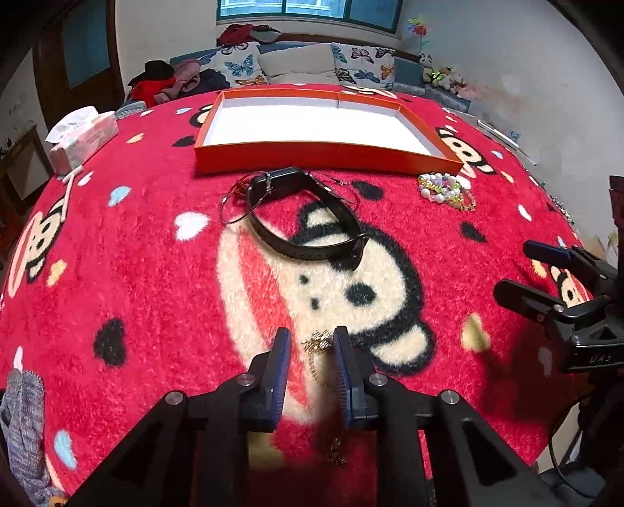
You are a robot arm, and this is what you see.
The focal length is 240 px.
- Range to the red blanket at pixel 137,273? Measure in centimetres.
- 14 cm
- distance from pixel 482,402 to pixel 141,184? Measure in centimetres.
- 35 cm
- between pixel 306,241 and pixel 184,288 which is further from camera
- pixel 306,241
